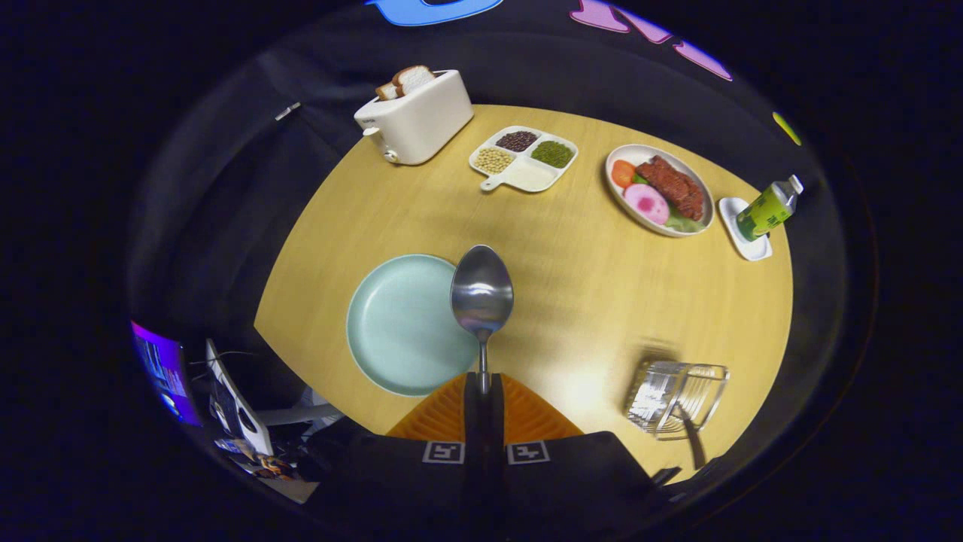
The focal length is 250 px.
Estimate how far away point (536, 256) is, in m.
0.320
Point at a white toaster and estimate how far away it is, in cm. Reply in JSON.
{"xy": [409, 123], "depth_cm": 30.9}
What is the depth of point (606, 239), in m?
0.308
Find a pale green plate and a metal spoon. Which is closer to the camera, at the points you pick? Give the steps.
Pale green plate: at (412, 347), depth ≈ 30.7 cm
Metal spoon: at (483, 294), depth ≈ 15.2 cm
Comparison: 15.2 < 30.7
Answer: metal spoon
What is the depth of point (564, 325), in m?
0.285
